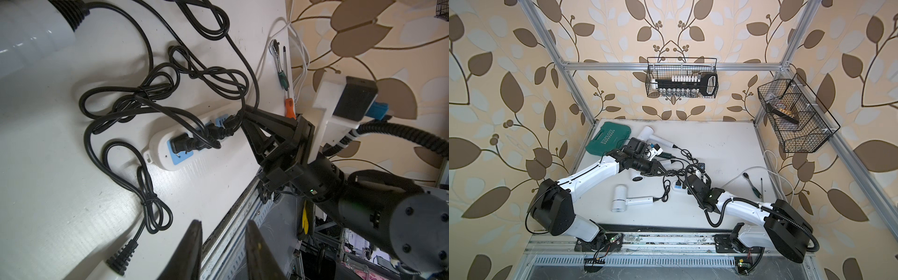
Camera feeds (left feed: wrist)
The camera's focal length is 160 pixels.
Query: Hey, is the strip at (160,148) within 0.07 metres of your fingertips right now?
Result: nope
